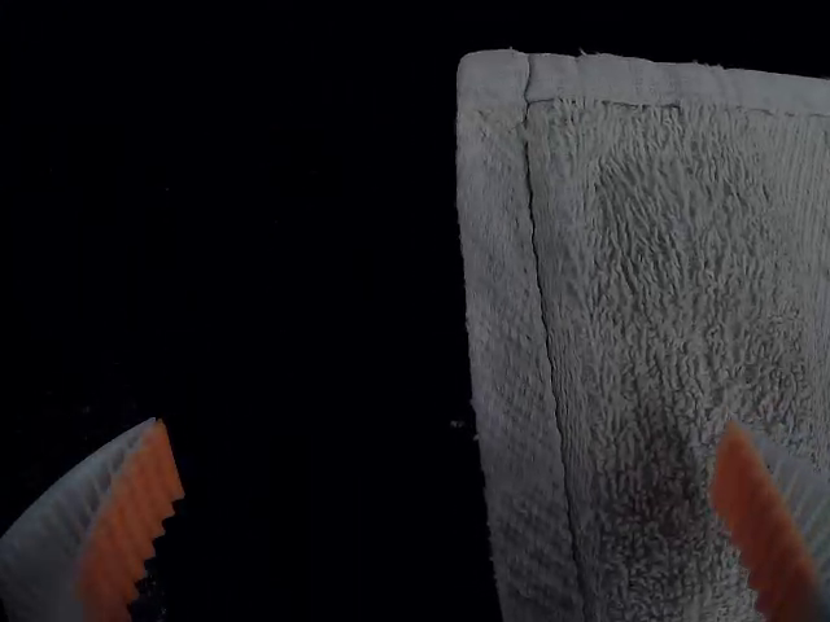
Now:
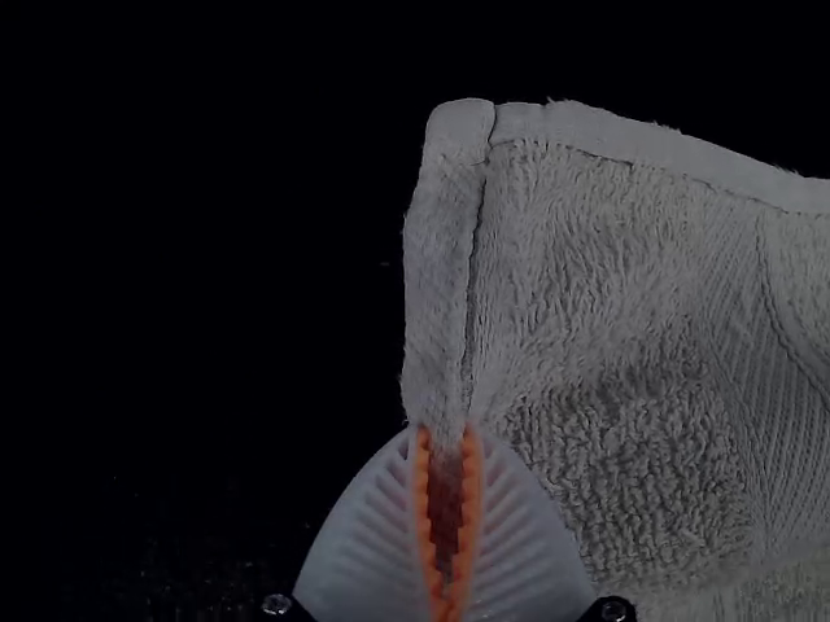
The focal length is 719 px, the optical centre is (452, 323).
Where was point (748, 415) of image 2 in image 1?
out of view
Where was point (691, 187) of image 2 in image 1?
moved
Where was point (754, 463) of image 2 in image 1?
out of view
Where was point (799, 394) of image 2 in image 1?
out of view
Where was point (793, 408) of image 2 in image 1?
out of view
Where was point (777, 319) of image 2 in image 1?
out of view
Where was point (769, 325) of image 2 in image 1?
out of view
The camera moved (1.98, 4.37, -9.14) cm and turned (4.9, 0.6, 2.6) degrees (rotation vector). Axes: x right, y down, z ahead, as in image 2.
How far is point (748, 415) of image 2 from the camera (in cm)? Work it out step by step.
Match in image 1: out of view, so can't triangulate
Depth by eye ≈ 16.2 cm
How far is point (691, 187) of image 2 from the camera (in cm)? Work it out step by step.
Match in image 1: it moved, so can't triangulate
Depth by eye ≈ 17.4 cm
